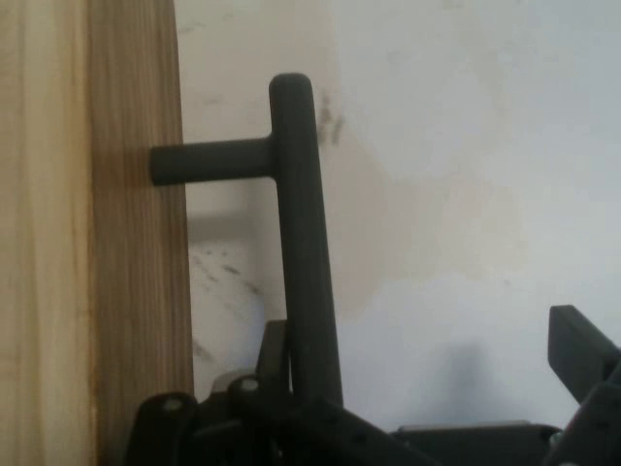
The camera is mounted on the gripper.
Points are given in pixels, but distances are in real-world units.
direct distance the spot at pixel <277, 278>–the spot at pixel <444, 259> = 73 mm
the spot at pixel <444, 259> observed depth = 253 mm
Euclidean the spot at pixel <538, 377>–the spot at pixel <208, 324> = 138 mm
